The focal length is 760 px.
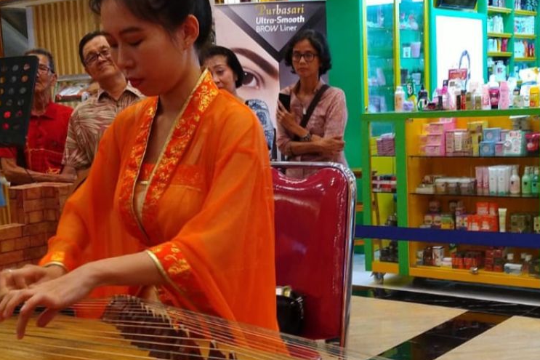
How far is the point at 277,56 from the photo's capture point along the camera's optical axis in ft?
16.4

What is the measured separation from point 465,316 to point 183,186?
3.44 metres

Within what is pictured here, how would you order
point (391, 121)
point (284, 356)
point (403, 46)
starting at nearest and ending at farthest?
point (284, 356) < point (391, 121) < point (403, 46)

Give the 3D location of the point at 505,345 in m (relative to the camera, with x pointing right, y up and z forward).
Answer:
(1.22, -0.86, 4.05)

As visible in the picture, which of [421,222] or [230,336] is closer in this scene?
[230,336]

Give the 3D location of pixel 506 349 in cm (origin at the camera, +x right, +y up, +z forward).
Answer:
(120, -86, 398)

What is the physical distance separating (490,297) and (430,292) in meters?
0.41

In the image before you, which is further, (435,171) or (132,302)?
(435,171)

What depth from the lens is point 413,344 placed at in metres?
4.10

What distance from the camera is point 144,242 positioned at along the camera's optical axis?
5.60ft

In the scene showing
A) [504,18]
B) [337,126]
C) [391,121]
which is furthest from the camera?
[504,18]

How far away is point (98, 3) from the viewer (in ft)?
5.13

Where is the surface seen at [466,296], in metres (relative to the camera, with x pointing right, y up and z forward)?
(1.32, -0.78, 5.23)

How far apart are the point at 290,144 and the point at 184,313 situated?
10.7 ft

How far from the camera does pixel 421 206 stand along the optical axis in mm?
5760

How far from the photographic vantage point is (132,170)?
5.59 feet

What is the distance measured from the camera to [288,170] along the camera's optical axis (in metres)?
3.04

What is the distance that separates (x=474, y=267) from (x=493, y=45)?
18.0ft

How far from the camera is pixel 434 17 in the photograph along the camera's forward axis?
8542 mm

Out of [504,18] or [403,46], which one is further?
[504,18]

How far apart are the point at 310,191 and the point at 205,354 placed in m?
1.04

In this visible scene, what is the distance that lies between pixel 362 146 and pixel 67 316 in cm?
461

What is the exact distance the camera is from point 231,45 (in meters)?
5.03
